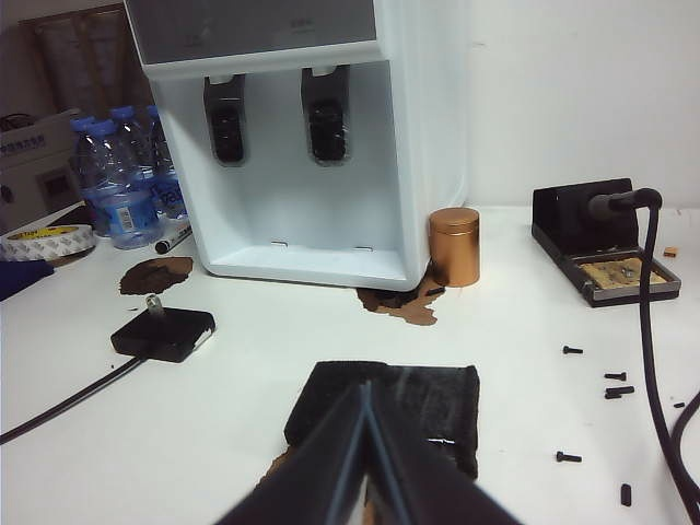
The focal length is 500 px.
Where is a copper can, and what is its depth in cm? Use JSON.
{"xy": [453, 224], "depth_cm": 44.9}
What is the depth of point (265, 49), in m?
0.394
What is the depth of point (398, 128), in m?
0.398
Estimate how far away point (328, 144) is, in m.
0.422
